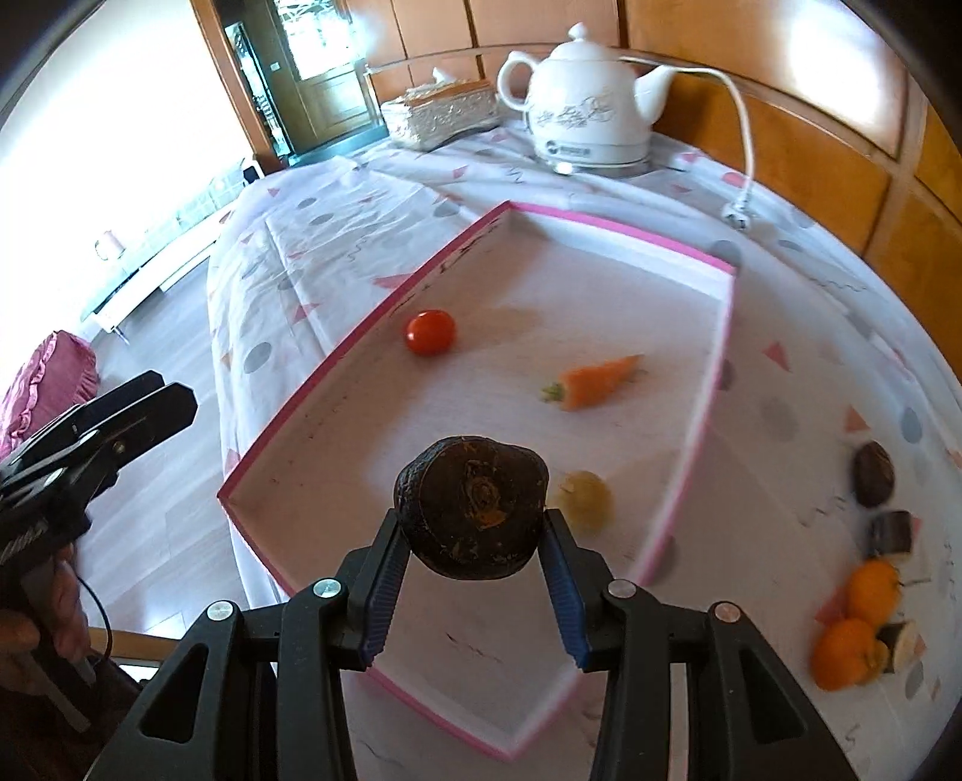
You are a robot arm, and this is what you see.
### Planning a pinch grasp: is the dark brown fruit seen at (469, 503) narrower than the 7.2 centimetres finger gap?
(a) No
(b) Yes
(b)

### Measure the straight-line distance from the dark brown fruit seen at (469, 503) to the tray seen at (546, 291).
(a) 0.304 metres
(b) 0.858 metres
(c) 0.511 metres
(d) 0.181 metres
(d)

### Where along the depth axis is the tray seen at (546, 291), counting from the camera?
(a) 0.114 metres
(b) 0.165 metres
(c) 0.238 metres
(c)

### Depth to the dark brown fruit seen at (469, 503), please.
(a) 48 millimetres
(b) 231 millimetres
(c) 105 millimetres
(c)

